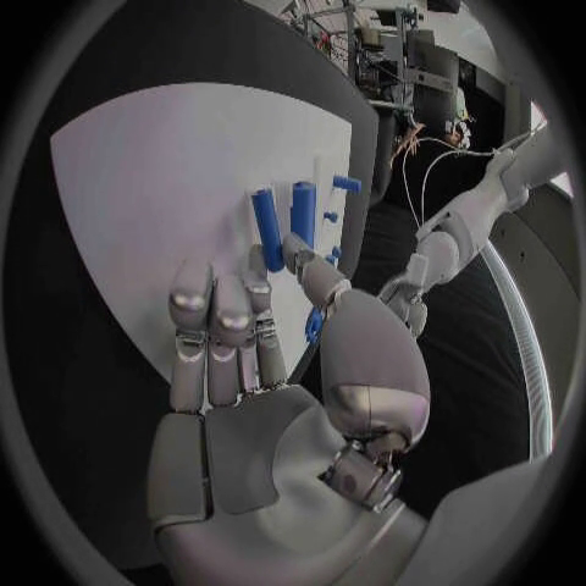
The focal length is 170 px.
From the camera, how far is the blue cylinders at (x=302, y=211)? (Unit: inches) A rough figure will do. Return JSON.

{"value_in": 6}

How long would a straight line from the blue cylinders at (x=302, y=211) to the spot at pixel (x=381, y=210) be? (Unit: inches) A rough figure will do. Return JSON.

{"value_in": 97}

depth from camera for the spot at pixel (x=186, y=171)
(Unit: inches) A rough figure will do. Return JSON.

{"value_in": 3}

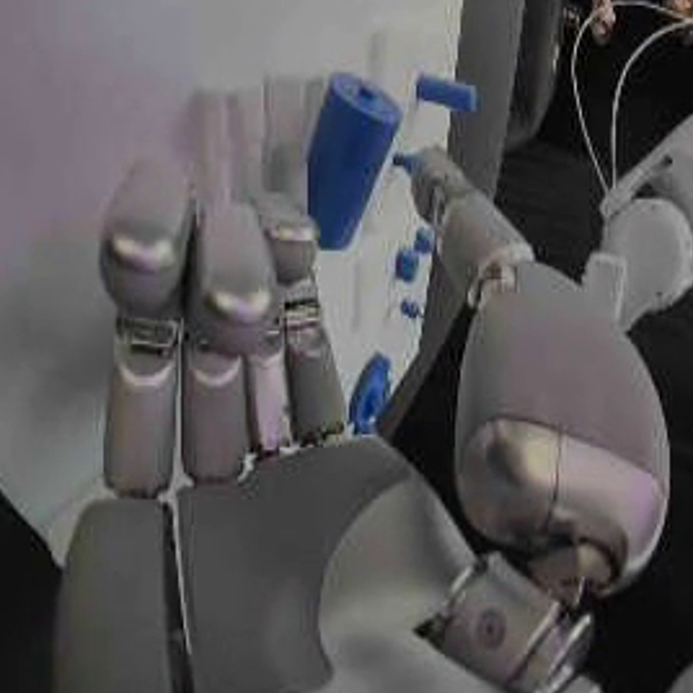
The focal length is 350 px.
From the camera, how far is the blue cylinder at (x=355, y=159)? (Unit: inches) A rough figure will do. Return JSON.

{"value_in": 5}

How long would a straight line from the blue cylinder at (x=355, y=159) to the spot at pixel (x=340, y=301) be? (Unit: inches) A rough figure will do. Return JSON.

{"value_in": 5}

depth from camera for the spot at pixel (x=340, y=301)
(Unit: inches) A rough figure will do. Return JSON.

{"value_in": 10}

